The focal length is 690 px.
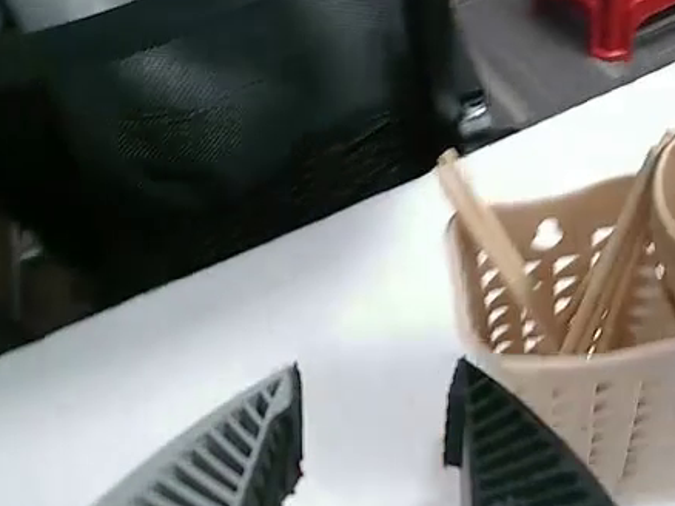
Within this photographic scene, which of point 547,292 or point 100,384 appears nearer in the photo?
point 547,292

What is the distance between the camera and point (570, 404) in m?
0.24

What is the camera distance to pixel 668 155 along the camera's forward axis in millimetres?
234

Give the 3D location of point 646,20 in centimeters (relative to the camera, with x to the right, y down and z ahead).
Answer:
(68.6, -51.5, 154.8)

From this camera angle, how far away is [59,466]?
429mm

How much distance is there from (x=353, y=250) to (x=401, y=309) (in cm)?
6.0

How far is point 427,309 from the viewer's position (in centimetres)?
42.9

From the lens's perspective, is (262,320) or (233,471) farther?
(262,320)

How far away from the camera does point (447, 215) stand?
46.8cm

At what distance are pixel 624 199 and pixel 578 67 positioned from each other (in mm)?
1373

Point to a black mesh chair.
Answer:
(235, 87)

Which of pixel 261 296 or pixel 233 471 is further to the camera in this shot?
pixel 261 296

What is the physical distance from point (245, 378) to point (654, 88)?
1.125 feet

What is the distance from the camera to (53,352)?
484 mm

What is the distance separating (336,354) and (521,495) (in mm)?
335

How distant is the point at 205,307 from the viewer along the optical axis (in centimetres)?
47.4

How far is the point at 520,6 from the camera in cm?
168.5

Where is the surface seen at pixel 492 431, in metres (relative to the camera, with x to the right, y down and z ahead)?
(0.024, 0.028, 0.108)
